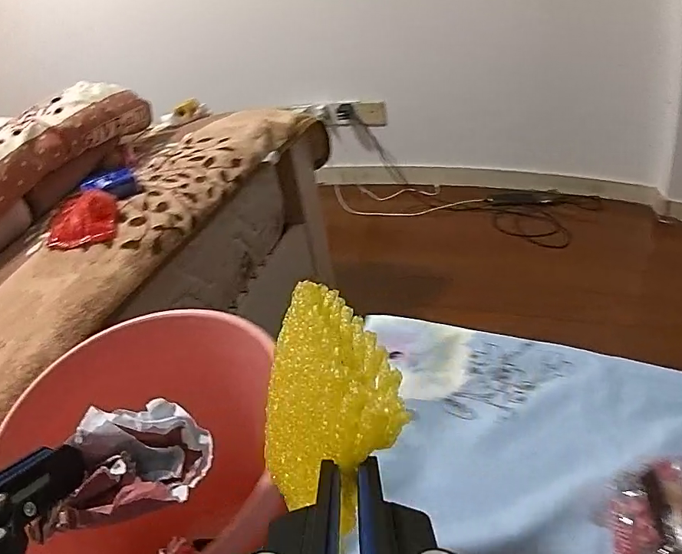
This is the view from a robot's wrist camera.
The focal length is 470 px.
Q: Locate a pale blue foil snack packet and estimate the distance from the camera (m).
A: I don't see any pale blue foil snack packet in this image.
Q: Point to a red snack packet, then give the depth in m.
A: column 665, row 529, 0.160 meters
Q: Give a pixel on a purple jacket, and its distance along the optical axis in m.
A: I can't spot any purple jacket.
